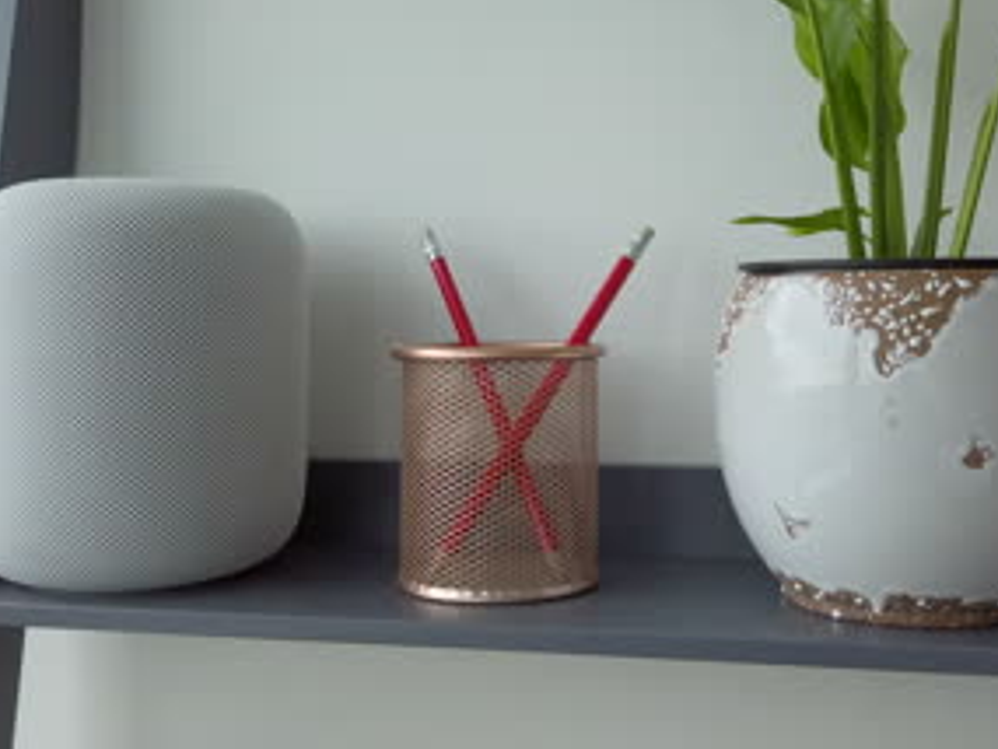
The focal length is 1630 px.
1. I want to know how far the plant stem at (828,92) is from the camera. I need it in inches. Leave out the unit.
25.8
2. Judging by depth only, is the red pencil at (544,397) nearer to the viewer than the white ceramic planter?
no
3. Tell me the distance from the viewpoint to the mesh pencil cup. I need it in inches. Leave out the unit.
26.6
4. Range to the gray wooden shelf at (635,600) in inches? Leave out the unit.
26.3
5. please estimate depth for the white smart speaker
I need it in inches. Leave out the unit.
26.4
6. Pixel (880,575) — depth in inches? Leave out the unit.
23.9
